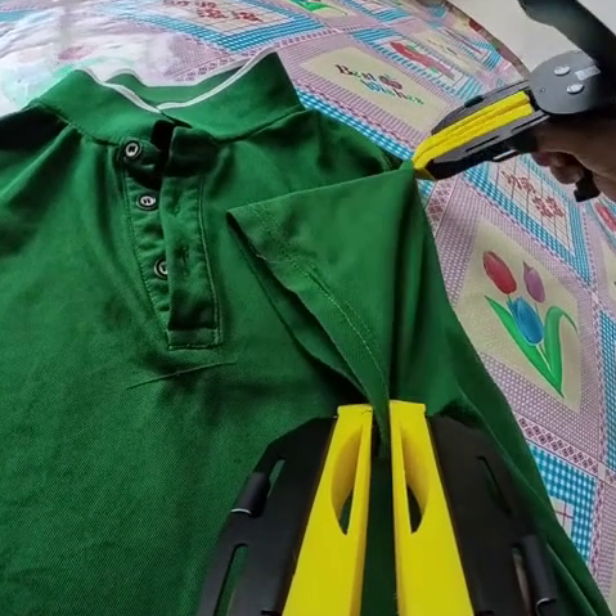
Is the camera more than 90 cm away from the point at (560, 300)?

no

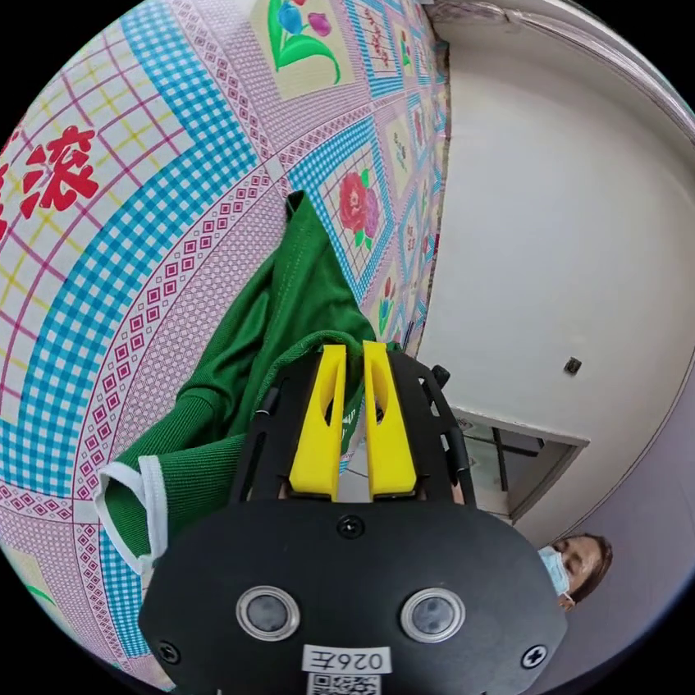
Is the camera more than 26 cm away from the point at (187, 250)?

no

